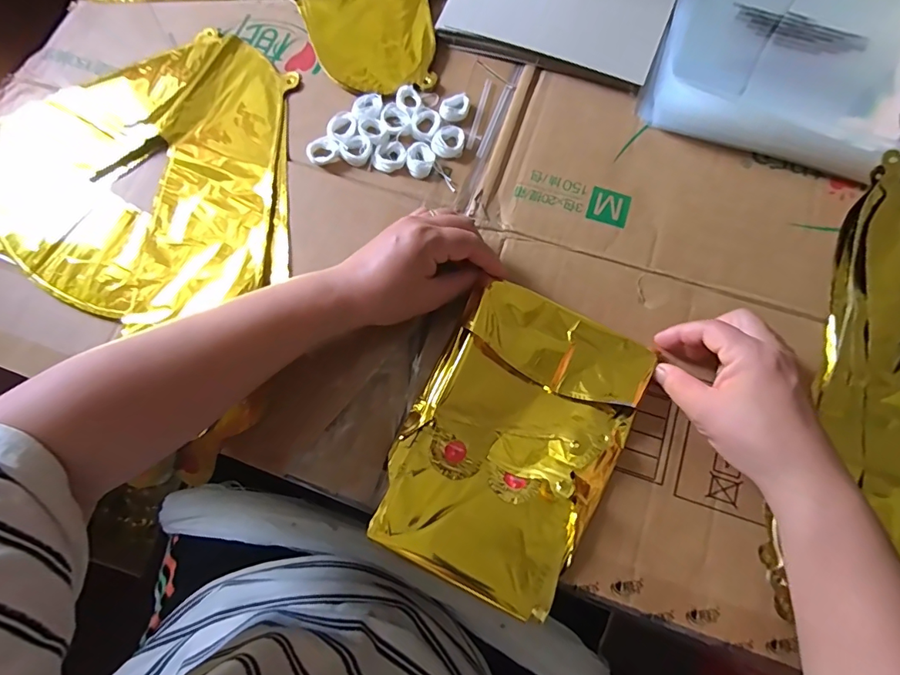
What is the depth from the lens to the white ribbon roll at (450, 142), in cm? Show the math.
Edges: (430, 141), (465, 141)
True size parallel to the image plane ≈ 3.1 cm
Size in the image = 465 − 430 = 35 px
Focal length ≈ 470 px
Depth = focal length × true size / size in the image = 470 × 3.1 / 35 = 41.6 cm
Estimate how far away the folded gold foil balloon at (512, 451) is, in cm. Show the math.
Edges: (576, 312), (443, 580)
True size parallel to the image plane ≈ 21.4 cm
Size in the image = √((576 − 443)² + (580 − 312)²) = 299 px
Depth = focal length × true size / size in the image = 470 × 21.4 / 299 = 33.6 cm
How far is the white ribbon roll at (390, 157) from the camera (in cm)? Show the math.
Edges: (370, 159), (406, 159)
True size parallel to the image plane ≈ 3.1 cm
Size in the image = 406 − 370 = 36 px
Depth = focal length × true size / size in the image = 470 × 3.1 / 36 = 40.5 cm
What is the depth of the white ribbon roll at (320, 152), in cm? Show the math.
Edges: (307, 157), (338, 145)
True size parallel to the image plane ≈ 3.0 cm
Size in the image = √((338 − 307)² + (157 − 145)²) = 33 px
Depth = focal length × true size / size in the image = 470 × 3.0 / 33 = 42.7 cm
